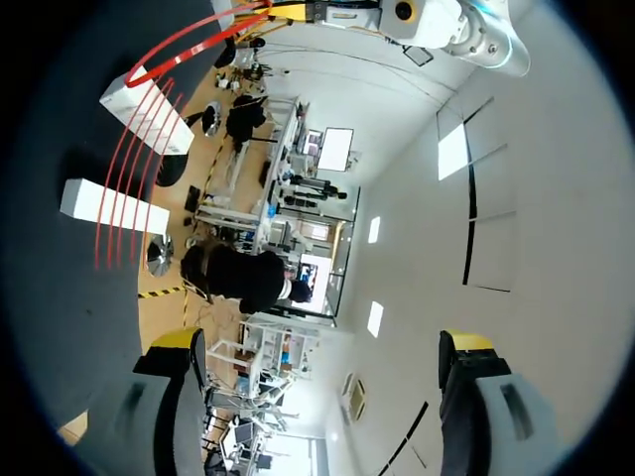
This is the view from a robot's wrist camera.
Operator: What's the camera depth reading for pixel 275,351? In m, please.
Robot: 4.07 meters
Operator: How much more distant from the viewpoint is pixel 262,406 than pixel 431,345? In m, please.
Robot: 0.30 meters
Operator: Could you estimate how much farther pixel 362,348 is from the camera than pixel 410,341? In m, please.
Robot: 1.54 meters
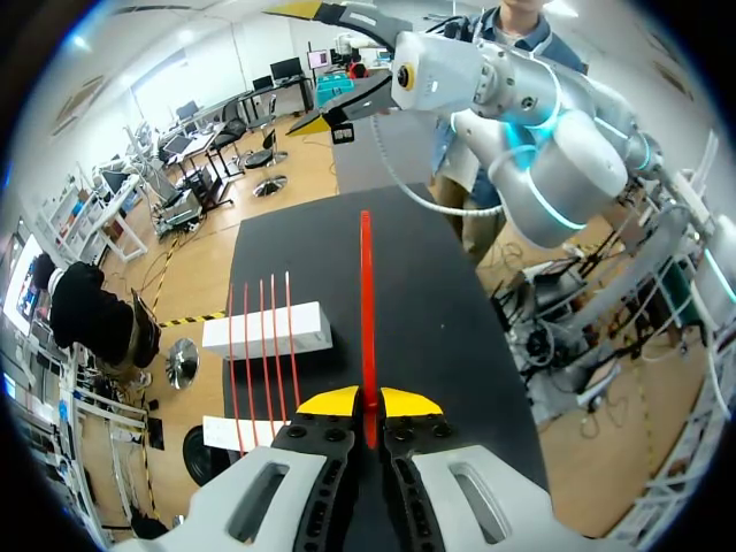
Operator: What's the camera depth reading for pixel 177,349? In m, please.
Robot: 1.29 meters
Operator: How much more distant from the viewpoint is pixel 296,93 than pixel 217,189? In m, please.
Robot: 0.92 meters
Operator: Could you estimate how much farther pixel 212,220 is from the camera than pixel 303,288? In m, please.
Robot: 1.45 meters
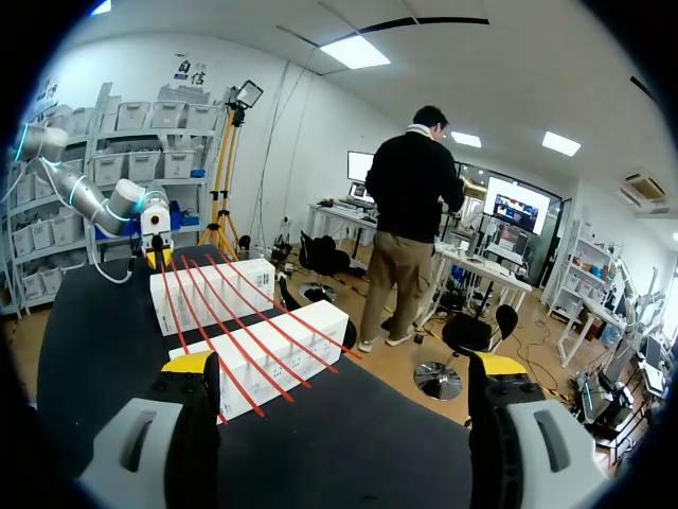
Operator: What's the camera depth reading for pixel 357,111? In m, please.
Robot: 3.23 meters
Operator: Could you estimate how much farther pixel 313,154 is from the camera than pixel 371,177? In m, please.
Robot: 1.73 meters
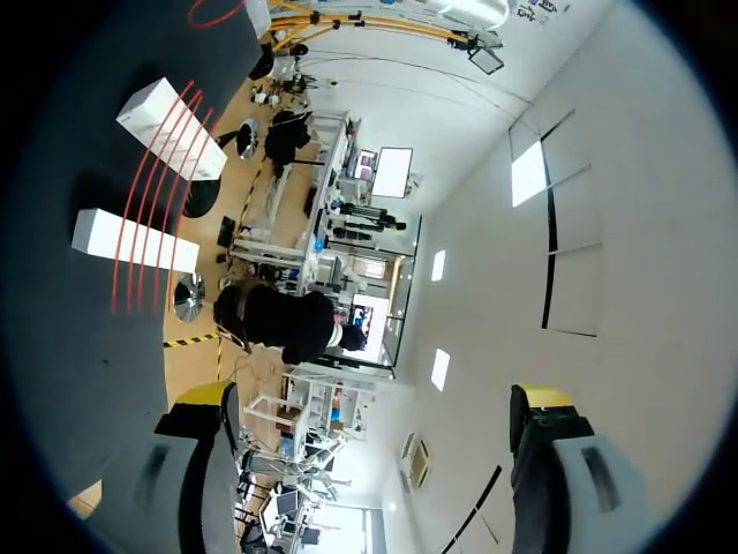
Operator: What's the camera depth reading for pixel 379,323? In m, please.
Robot: 2.26 meters
Operator: Could you estimate how much farther pixel 413,142 is from the camera than pixel 191,225? In m, please.
Robot: 1.94 meters
